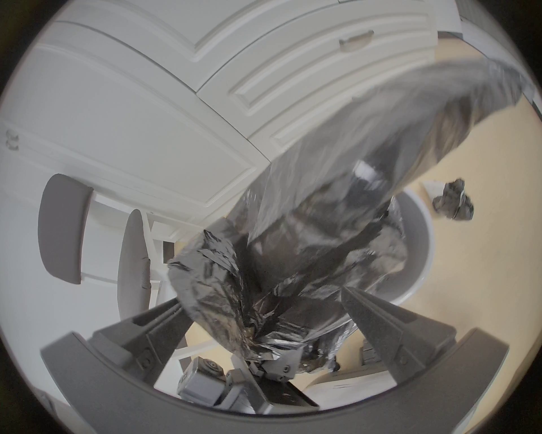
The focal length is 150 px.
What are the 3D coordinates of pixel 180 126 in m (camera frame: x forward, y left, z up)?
(0.300, 0.232, 0.233)

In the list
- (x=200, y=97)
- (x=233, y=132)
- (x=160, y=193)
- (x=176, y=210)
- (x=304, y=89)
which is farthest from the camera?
(x=176, y=210)

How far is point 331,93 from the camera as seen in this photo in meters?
0.319

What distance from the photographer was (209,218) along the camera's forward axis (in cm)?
73.8

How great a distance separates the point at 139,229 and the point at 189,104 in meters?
0.319

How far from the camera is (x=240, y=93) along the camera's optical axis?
0.897 ft

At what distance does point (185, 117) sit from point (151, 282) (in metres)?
0.374

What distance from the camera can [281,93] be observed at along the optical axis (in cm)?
29.8

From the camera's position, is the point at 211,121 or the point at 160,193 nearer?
the point at 211,121

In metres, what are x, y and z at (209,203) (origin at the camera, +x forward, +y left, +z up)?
(0.628, 0.277, 0.062)

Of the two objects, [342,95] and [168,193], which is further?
[168,193]

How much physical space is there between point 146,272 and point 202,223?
23.77 inches

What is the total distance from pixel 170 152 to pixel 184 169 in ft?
0.257

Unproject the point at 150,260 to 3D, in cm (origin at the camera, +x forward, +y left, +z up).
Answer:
(20.5, 21.2, -7.6)

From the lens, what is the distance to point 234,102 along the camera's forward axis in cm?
29.0

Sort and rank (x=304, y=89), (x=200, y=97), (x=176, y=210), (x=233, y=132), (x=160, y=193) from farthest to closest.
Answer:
(x=176, y=210) > (x=160, y=193) > (x=233, y=132) > (x=304, y=89) > (x=200, y=97)

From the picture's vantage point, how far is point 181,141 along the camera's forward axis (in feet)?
1.109

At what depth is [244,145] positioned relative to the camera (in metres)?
0.420

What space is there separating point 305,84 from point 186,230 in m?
0.855

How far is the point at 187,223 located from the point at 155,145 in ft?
1.350

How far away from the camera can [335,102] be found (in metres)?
0.348

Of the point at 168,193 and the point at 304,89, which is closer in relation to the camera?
the point at 304,89

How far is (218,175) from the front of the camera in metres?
0.500
